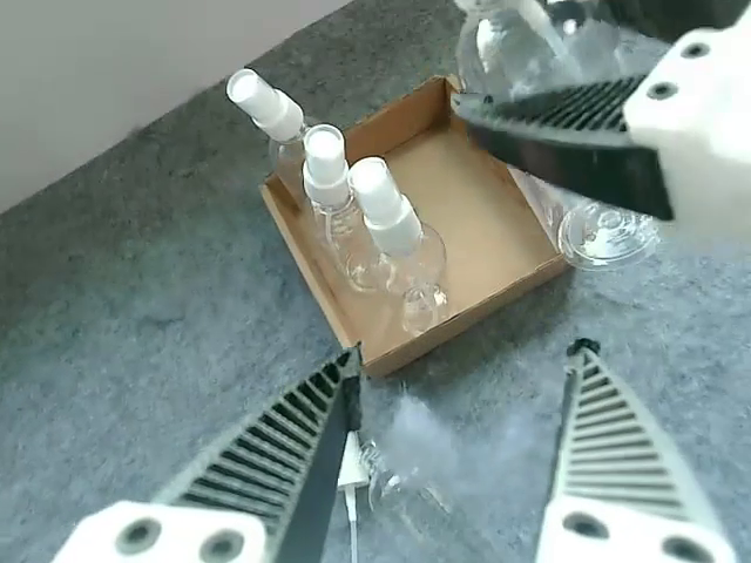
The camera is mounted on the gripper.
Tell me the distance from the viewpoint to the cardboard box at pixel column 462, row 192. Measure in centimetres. Roughly 37.3 cm.
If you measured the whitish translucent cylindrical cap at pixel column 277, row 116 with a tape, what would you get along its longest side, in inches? Roughly 1.7 in.
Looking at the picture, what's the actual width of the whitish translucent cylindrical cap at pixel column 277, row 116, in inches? Roughly 0.7 in.
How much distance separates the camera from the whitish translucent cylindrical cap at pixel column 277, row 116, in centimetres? Roughly 27.1 cm.
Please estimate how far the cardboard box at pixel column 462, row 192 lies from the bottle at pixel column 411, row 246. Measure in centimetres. Roughly 13.9 cm.
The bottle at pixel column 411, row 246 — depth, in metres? Roughly 0.249 m.
